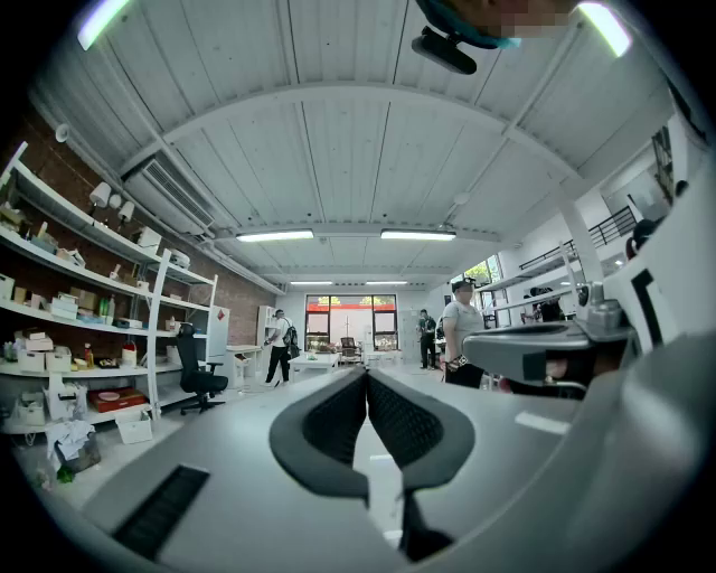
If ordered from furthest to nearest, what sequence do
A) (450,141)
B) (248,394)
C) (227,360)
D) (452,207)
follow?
(227,360)
(248,394)
(452,207)
(450,141)

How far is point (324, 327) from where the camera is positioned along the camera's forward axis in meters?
5.374

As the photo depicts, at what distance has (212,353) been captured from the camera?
7.215 feet

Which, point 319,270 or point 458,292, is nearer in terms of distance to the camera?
point 458,292

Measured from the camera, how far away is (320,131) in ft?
4.202

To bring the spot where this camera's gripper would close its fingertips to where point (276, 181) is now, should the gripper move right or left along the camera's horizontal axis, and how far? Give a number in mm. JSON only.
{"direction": "left", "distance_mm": 1093}

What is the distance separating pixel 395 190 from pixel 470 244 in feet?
7.967

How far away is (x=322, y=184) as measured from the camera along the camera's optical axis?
1.961m

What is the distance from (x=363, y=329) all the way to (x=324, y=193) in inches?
168.02

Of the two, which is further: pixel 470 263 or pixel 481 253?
pixel 470 263

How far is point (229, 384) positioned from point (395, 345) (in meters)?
4.599

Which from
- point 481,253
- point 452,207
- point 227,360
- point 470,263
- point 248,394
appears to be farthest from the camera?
point 470,263

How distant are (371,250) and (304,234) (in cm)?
177.1

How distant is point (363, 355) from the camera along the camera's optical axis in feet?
17.096

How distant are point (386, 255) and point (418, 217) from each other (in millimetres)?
1525

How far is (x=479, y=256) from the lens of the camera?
13.079 ft

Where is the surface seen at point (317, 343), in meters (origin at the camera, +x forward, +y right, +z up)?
(5.257, -1.446, -1.906)

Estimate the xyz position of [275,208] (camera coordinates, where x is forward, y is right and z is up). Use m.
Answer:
(2.323, -1.327, 1.185)

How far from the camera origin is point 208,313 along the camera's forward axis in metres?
2.194

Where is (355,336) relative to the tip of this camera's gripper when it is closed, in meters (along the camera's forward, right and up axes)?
(5.199, -0.207, -1.612)

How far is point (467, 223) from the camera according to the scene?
105.95 inches

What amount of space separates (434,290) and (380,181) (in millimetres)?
4586

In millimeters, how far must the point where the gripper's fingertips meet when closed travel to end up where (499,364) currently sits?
91

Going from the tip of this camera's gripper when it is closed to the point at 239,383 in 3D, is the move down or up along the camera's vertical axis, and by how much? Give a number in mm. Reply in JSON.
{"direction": "down", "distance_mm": 2036}

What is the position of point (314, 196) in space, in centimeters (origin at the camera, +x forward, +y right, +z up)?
(215.9, -65.0, 124.2)

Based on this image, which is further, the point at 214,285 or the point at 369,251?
the point at 369,251

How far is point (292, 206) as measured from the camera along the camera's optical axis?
231.9cm
